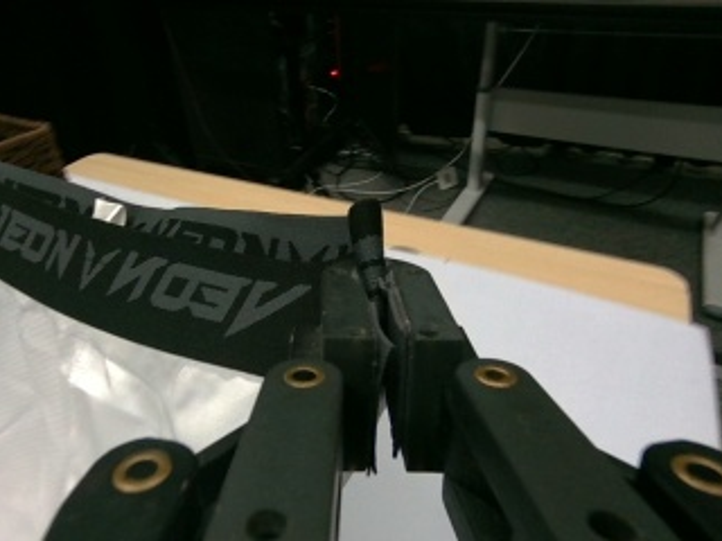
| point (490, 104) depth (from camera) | 1.60 meters |
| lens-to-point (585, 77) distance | 1.67 meters |
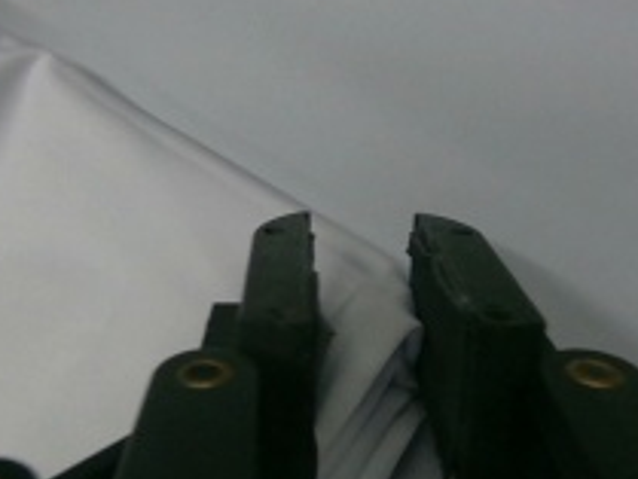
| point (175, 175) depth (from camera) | 0.11 meters |
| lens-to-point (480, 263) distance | 0.08 meters |
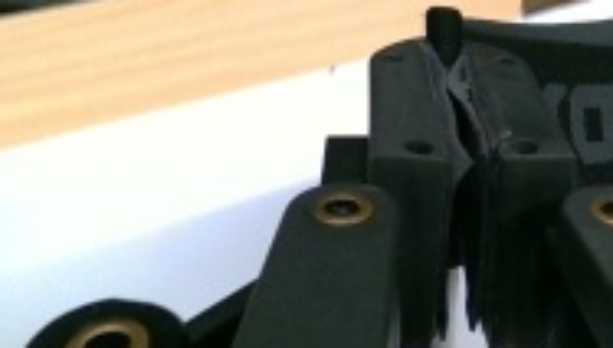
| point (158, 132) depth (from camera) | 0.29 meters |
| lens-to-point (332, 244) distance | 0.07 meters |
